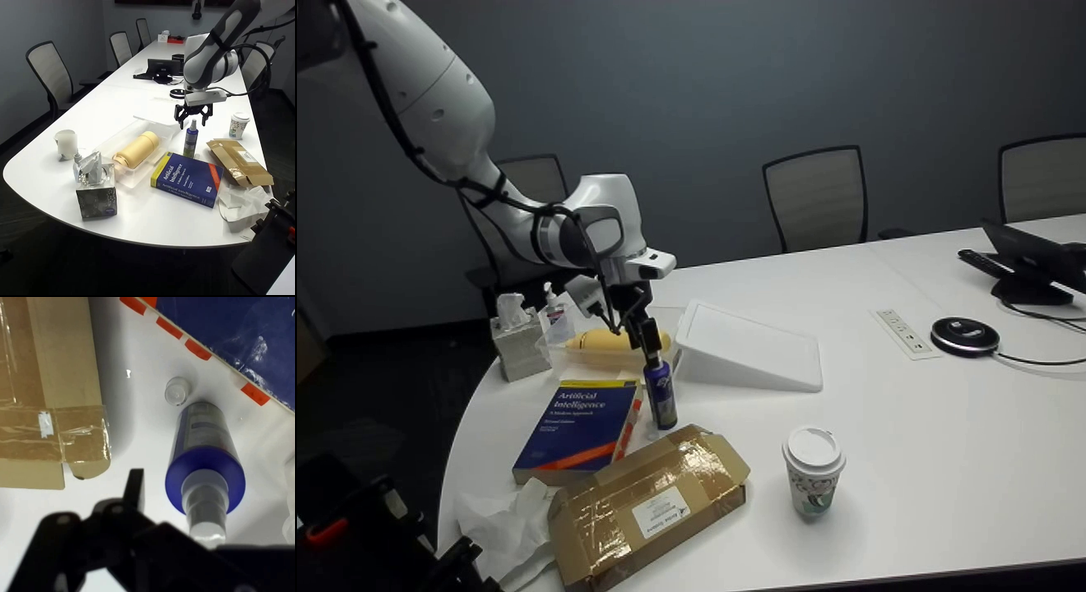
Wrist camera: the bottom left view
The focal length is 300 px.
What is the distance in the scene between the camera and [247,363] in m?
0.247

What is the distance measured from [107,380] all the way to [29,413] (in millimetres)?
84

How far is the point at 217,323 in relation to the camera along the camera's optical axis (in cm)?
24.0

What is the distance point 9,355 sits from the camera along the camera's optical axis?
25.4cm

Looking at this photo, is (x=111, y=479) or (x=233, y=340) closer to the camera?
(x=233, y=340)

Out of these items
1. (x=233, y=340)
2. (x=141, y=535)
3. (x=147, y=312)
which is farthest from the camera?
(x=147, y=312)

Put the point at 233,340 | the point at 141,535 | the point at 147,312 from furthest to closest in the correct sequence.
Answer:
the point at 147,312
the point at 233,340
the point at 141,535

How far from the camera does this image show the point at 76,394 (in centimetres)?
25.7

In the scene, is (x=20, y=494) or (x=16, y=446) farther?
(x=20, y=494)

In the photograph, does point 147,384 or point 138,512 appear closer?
point 138,512

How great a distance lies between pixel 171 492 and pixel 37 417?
0.480ft

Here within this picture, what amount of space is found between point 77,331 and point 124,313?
66mm

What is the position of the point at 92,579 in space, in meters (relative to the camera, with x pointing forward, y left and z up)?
(0.414, 0.074, -0.183)

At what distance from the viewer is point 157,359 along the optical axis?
29.6 centimetres

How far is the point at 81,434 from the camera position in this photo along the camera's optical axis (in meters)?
0.272

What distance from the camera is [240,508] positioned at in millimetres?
343

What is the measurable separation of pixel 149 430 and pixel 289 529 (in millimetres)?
168

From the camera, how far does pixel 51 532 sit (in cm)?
10.3

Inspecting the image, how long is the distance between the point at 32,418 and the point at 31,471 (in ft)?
0.189

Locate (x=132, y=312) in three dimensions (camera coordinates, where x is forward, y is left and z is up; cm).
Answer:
(28.3, 1.4, 12.4)

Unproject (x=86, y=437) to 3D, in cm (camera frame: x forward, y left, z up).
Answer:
(27.3, 5.4, 0.6)

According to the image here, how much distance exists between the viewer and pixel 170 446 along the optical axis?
32.8 centimetres

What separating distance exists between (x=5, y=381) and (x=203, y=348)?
0.169 m
